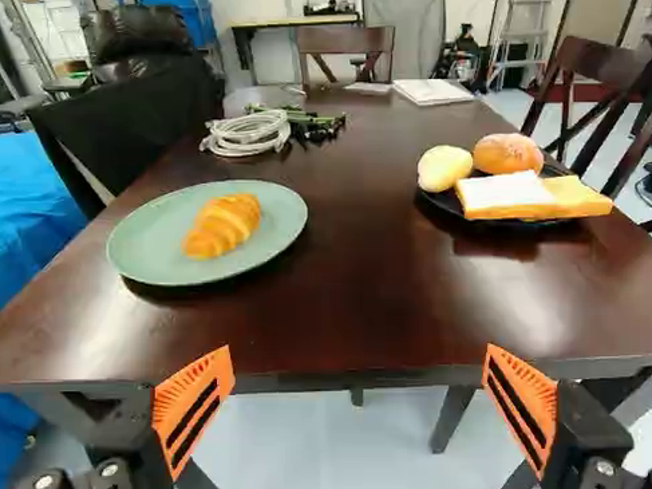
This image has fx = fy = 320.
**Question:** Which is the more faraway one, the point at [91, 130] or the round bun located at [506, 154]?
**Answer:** the point at [91, 130]

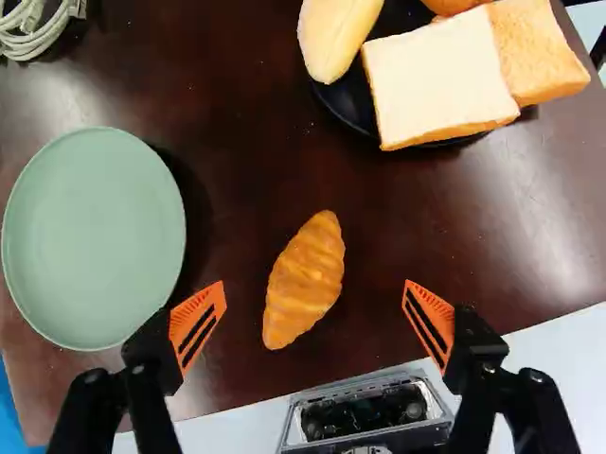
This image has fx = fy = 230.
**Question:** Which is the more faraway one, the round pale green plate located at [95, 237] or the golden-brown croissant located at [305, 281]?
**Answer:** the round pale green plate

